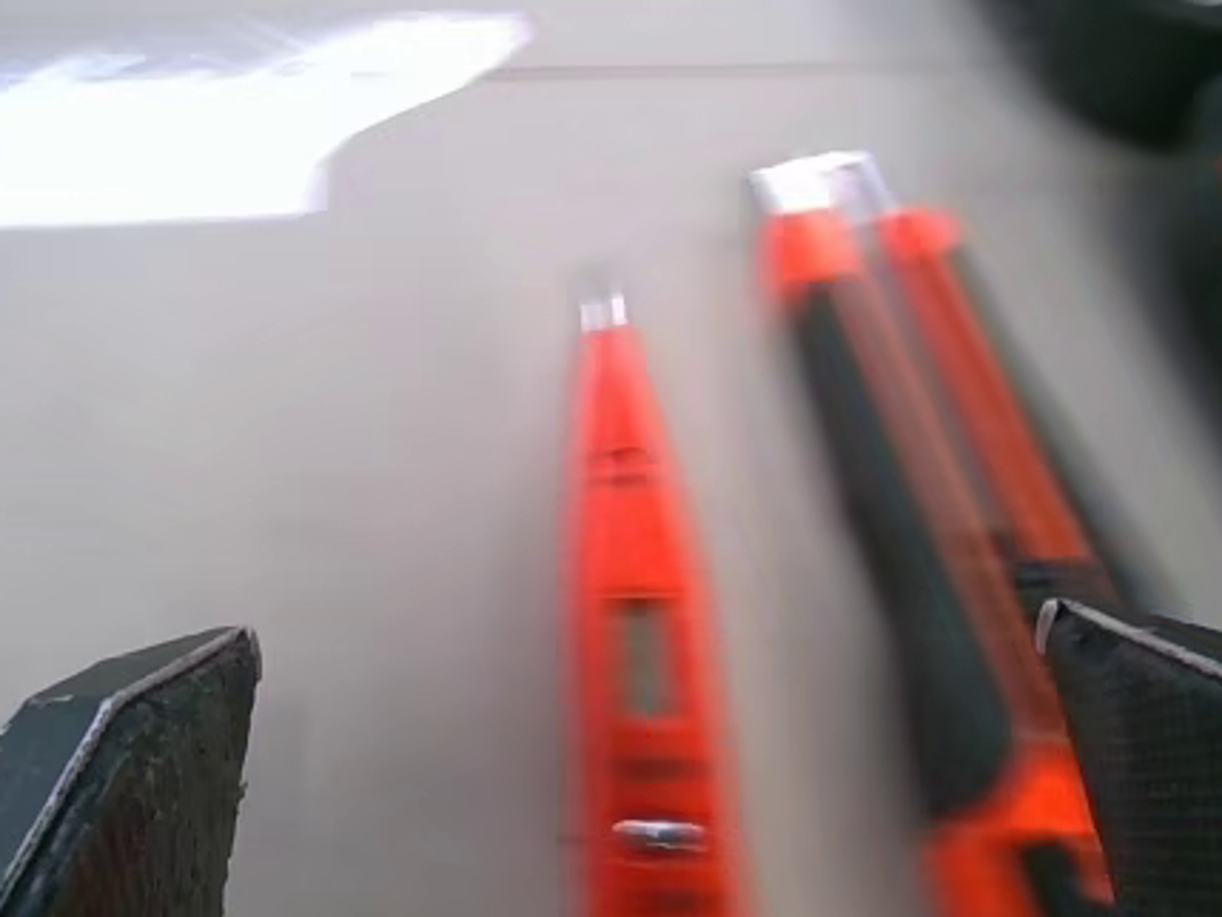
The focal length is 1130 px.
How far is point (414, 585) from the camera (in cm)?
14.1
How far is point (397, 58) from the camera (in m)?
0.21
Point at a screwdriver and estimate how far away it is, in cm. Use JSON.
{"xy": [659, 830], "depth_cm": 12.0}
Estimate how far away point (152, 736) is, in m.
0.08
